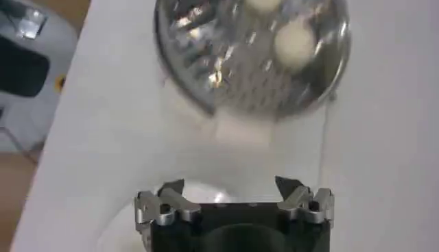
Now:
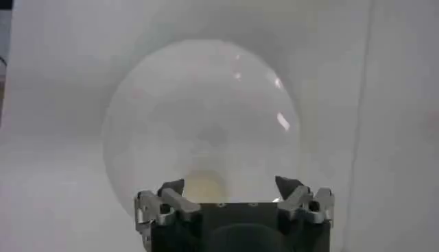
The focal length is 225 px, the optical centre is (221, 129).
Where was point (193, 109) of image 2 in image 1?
hidden
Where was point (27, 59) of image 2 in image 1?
[44, 194]
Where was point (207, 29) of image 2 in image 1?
[188, 165]
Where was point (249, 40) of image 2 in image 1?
[221, 172]
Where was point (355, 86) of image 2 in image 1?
hidden
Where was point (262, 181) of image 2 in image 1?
out of view
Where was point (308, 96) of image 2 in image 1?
hidden
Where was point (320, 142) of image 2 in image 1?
out of view
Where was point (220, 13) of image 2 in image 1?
[200, 152]
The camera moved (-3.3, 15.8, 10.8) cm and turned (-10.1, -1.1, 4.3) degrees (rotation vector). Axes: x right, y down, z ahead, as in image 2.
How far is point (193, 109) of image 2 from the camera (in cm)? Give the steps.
In image 1: hidden, so can't triangulate
Estimated depth: about 35.2 cm
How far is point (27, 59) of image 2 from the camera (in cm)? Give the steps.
In image 1: (44, 194)
Lens distortion: small
With the camera's turn undone = (44, 194) rotated by (10.1, 1.1, -4.3) degrees = (61, 164)
Parallax in y = 164 - 59 = 105 px
Pixels from centre = 164 - 129 = 35 px
Depth = (focal length * move down - pixels from centre * move ahead) / parallax = (225 * 15.8 - 35 * 10.8) / 105 = (3555 - 378) / 105 = 3177 / 105 = 30.3 cm
